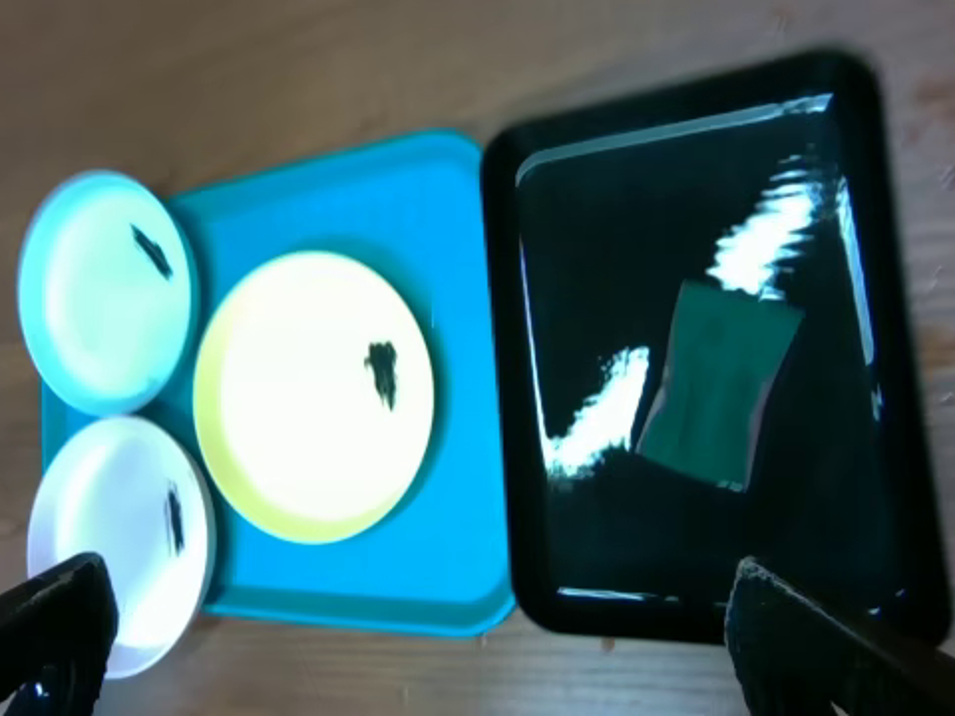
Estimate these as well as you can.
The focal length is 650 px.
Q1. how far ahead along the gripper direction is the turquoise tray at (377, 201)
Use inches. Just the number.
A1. 14.2

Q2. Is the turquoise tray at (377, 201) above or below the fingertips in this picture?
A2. Above.

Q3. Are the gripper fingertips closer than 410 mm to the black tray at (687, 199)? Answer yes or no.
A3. Yes.

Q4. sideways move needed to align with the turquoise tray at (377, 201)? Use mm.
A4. 30 left

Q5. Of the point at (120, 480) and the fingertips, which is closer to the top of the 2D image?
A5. The point at (120, 480).

